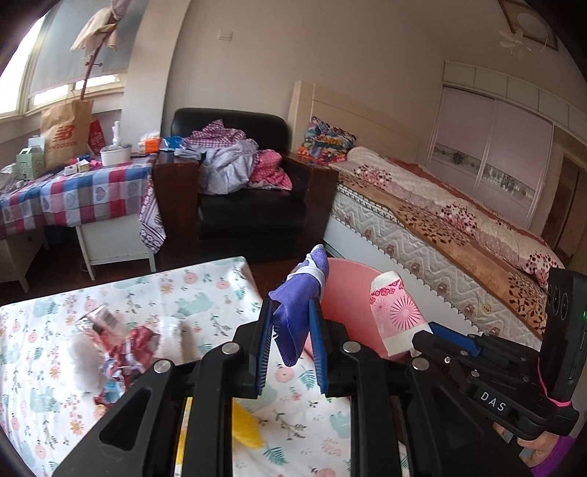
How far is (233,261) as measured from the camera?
0.389 meters

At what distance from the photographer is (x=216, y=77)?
44.51 inches

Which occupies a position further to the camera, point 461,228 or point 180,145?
point 180,145

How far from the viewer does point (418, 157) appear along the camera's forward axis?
2.532m

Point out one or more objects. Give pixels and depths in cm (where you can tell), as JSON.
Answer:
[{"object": "colourful pillow", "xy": [324, 141], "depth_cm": 149.0}, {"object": "brown paper bag", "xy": [66, 135]}, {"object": "black armchair", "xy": [252, 193], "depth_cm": 108.5}, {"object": "checked cloth", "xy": [73, 194]}, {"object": "bed", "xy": [440, 219], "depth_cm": 93.2}, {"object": "purple cloth", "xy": [299, 308], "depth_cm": 12.0}]

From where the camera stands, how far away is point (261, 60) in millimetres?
1191

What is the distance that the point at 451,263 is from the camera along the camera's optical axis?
0.723 metres

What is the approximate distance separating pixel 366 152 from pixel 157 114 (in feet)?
4.644

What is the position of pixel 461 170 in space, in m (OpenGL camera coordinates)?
(2.273, 1.060, -2.276)

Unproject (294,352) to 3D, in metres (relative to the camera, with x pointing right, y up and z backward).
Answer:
(0.001, -0.056, -0.115)

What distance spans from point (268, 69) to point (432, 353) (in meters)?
1.800

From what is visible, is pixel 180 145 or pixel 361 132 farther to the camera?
pixel 361 132

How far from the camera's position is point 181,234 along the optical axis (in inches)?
34.73

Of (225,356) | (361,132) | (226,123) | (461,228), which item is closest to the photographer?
(225,356)

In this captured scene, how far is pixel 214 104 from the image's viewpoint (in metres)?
1.233

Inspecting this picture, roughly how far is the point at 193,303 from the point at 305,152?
146.8cm

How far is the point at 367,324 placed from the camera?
422mm

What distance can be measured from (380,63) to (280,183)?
1.823 m
